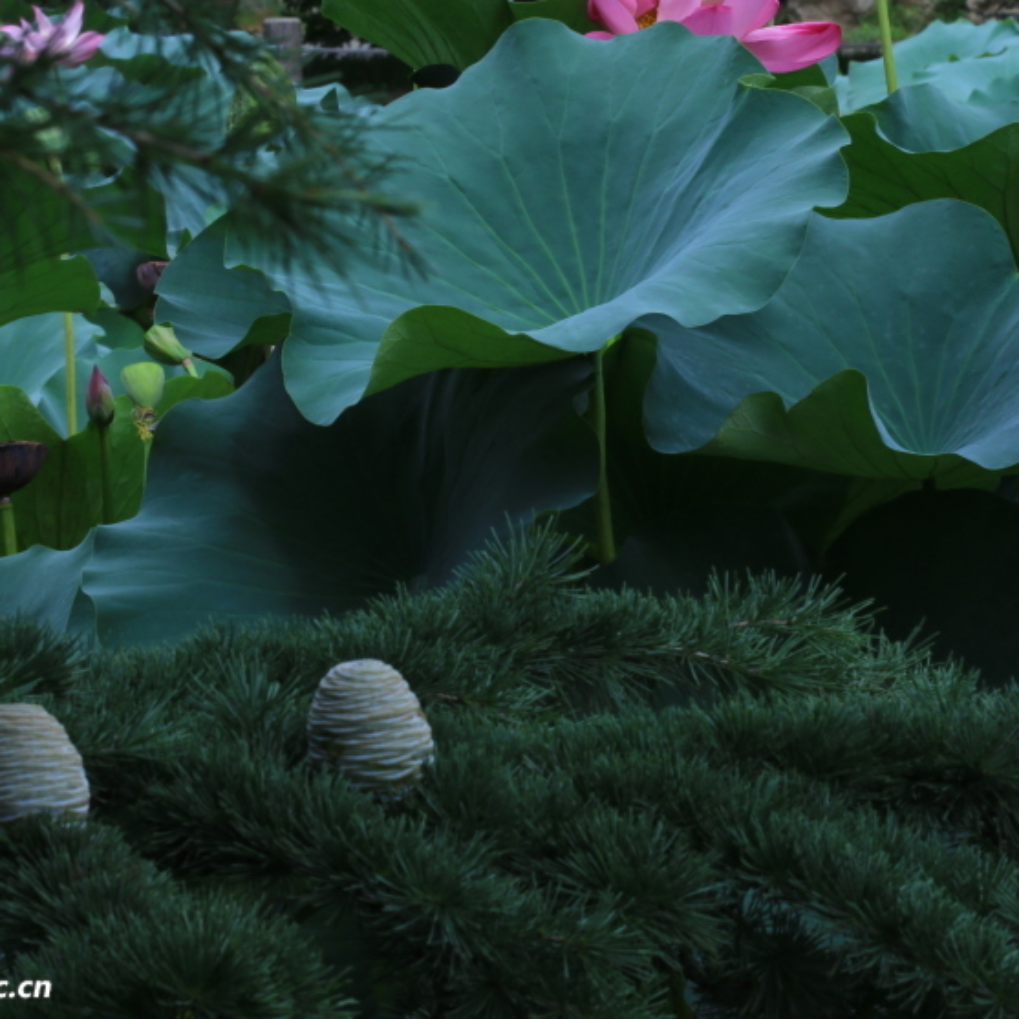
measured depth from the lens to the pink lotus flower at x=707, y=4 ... 2.02 m
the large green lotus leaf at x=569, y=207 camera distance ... 1.90 m
